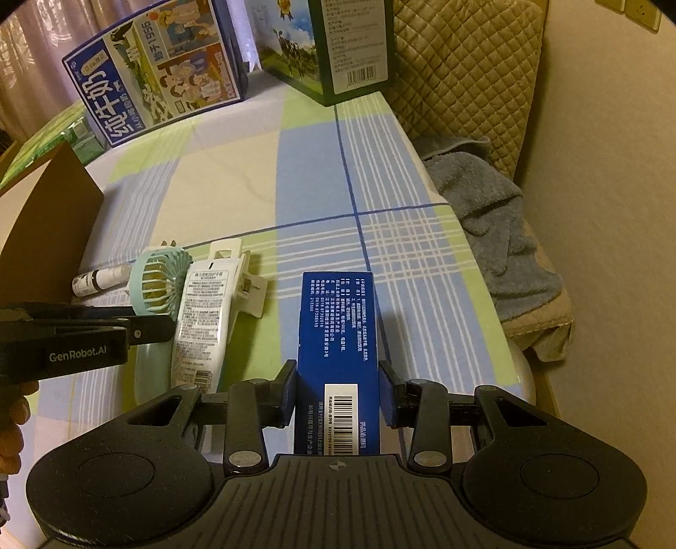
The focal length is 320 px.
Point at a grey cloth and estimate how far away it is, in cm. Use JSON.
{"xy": [484, 199], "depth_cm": 55.6}
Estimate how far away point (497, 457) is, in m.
0.054
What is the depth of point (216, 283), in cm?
21.9
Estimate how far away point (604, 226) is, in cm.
50.1
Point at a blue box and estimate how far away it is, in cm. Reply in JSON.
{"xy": [336, 401], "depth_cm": 12.2}
